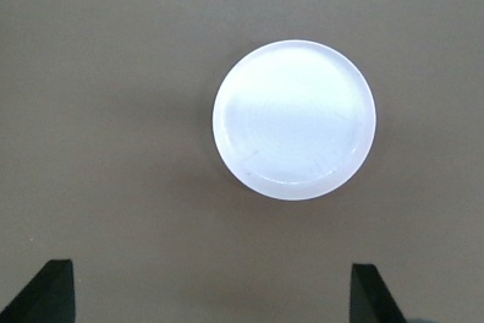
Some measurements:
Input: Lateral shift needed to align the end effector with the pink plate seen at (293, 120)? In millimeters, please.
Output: right: 68 mm
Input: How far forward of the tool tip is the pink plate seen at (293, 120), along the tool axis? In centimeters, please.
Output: roughly 38.2 cm
